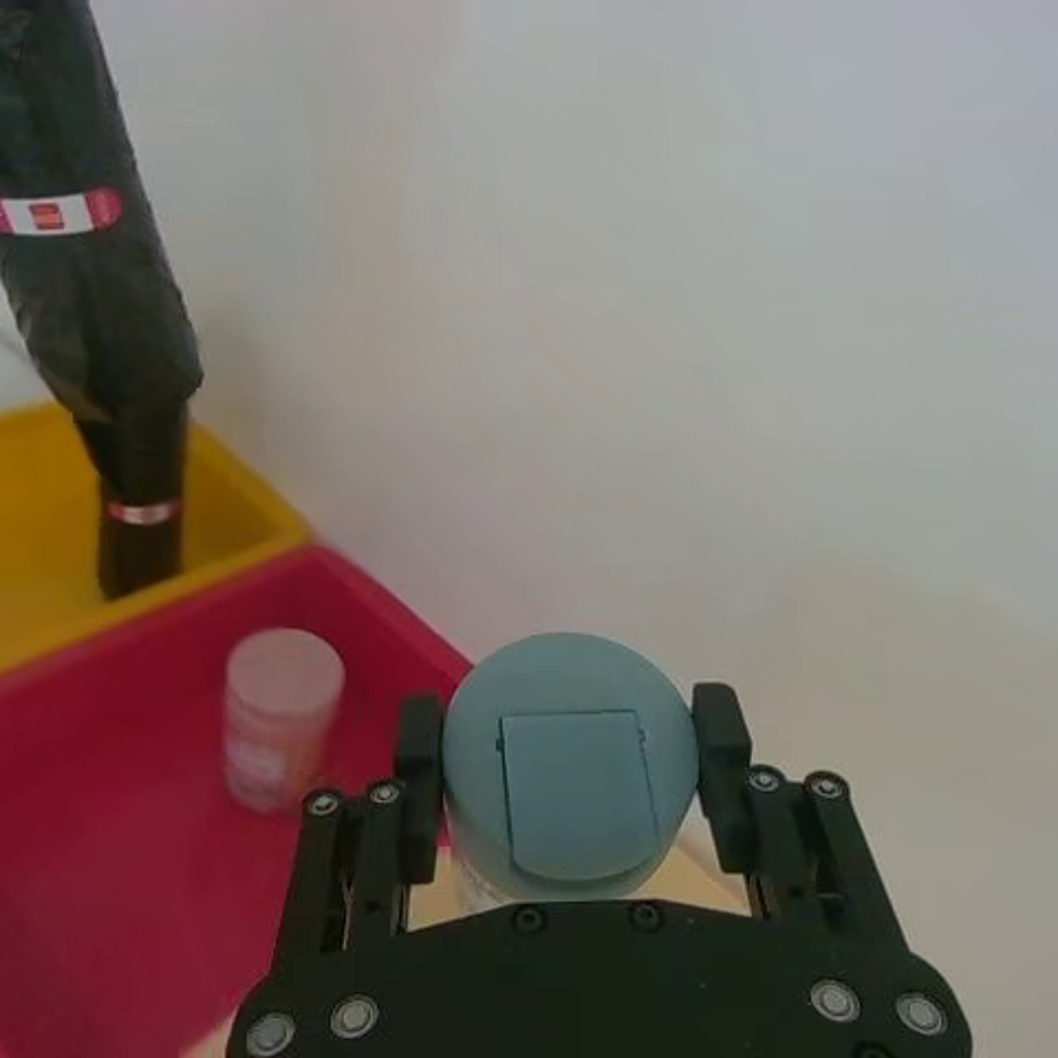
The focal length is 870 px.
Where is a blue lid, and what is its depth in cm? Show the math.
Location: (571, 761)
Edge pixels: (444, 765), (697, 765)
Size in pixels = 697 - 444 = 253 px
True size ≈ 4.7 cm
Depth = focal length * true size / size in pixels = 870 * 4.7 / 253 = 16.2 cm
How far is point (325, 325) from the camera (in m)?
0.422
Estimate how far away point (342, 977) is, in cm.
10.5
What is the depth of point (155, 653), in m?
0.404
